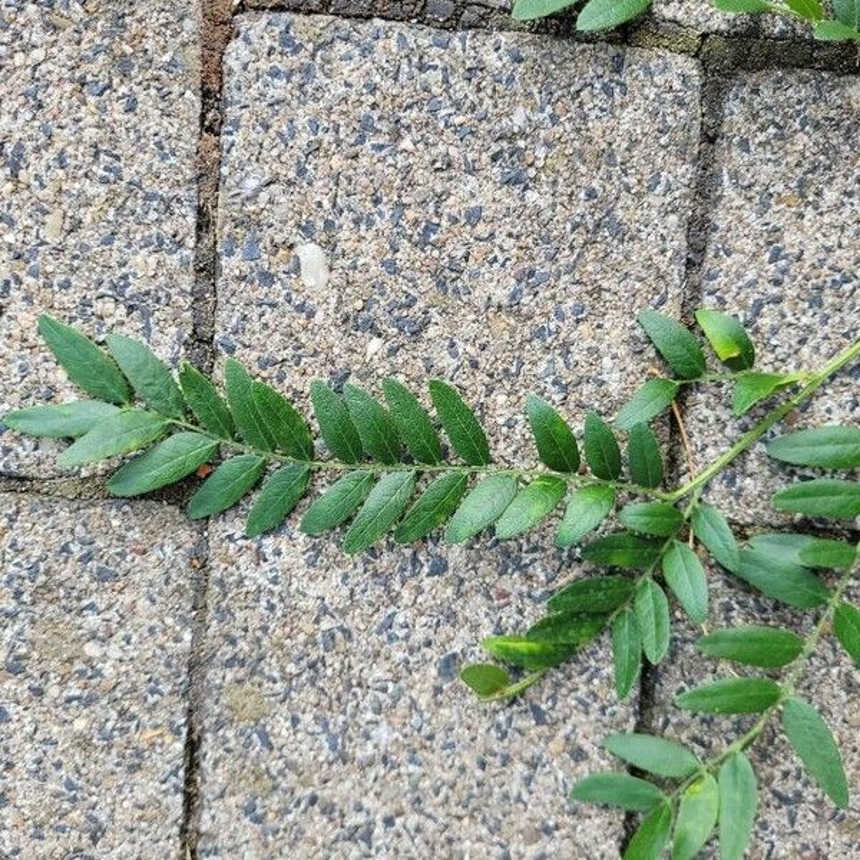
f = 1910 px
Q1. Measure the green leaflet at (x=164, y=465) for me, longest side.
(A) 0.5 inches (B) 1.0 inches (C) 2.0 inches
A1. B

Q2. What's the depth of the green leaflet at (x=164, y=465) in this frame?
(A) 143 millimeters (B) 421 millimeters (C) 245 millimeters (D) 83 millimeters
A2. B

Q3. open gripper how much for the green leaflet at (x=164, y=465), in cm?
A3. 0.9 centimeters

